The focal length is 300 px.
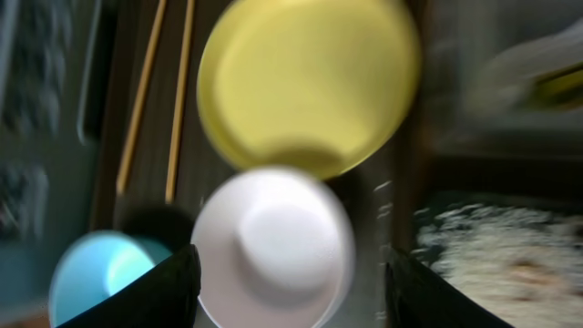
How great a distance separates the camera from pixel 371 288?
237 millimetres

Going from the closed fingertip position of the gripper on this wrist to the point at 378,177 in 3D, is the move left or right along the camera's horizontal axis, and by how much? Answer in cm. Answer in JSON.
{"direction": "right", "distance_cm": 7.4}

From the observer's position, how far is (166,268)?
0.07 metres

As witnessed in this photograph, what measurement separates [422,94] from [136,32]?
297 mm

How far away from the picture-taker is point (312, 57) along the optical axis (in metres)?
0.27

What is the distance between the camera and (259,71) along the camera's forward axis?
0.908 feet

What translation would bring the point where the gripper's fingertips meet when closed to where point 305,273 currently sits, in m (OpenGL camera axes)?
(0.013, -0.051, -0.133)

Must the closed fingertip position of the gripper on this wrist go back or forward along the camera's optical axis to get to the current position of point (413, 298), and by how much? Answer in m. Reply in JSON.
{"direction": "back", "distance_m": 0.022}

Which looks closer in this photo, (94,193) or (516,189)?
(516,189)

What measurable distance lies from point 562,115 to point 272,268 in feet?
0.81

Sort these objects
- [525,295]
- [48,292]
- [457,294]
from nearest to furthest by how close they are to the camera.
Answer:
[457,294], [525,295], [48,292]

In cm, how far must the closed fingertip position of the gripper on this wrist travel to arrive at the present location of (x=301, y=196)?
13.2

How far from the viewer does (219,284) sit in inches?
8.97

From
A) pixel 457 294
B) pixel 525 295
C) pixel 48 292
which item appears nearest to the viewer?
pixel 457 294

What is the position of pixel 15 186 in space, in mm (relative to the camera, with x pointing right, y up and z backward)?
(-230, -20, -246)

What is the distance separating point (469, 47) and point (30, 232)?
15.78 inches

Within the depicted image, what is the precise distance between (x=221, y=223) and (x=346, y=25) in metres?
0.20

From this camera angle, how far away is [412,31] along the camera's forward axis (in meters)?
0.25

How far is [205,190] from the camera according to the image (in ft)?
0.92

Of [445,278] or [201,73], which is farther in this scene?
[201,73]

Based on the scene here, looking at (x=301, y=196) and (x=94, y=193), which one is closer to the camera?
(x=301, y=196)

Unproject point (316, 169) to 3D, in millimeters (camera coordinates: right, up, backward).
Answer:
(24, -5, -253)

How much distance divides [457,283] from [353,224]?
86 mm

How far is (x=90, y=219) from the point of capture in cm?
30.2

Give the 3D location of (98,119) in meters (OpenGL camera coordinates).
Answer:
(-0.197, 0.044, -0.305)

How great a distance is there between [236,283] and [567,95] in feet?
0.88

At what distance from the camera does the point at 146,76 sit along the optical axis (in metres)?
0.30
